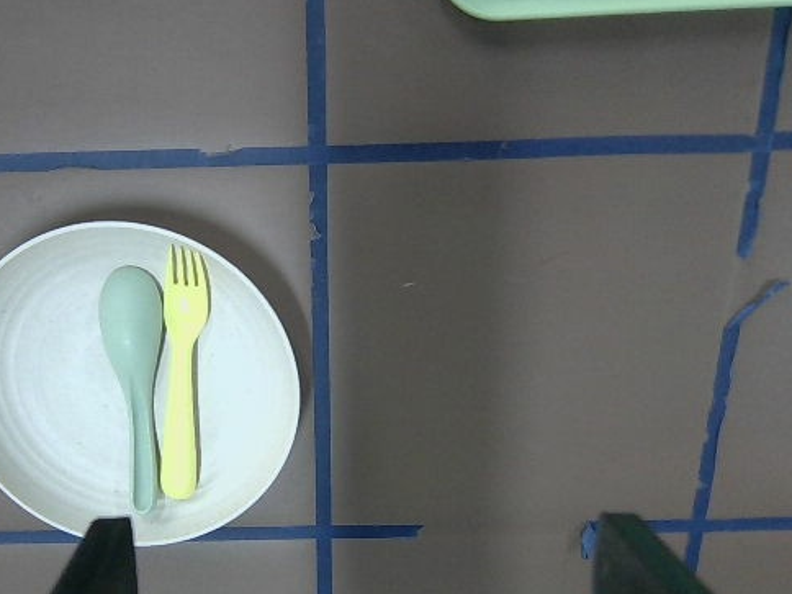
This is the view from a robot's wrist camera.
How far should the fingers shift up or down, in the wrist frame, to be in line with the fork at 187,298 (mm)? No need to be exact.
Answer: 8 millimeters up.
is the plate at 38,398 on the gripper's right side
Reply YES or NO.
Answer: NO.
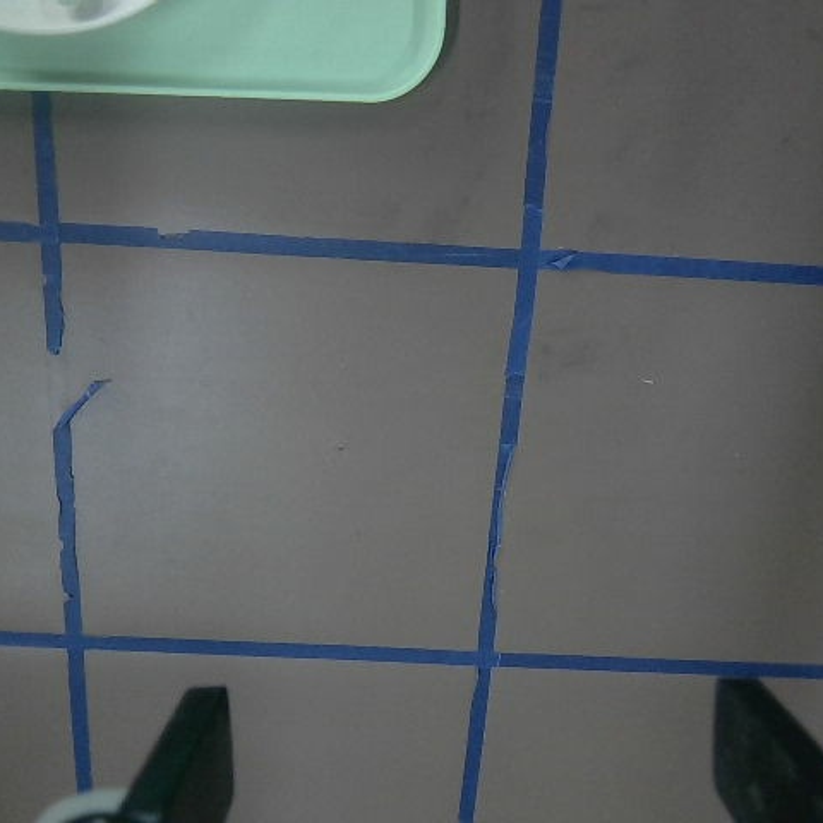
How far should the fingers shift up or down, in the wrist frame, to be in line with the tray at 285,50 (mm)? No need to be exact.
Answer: 206 millimeters up.
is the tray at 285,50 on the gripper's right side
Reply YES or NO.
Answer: NO.
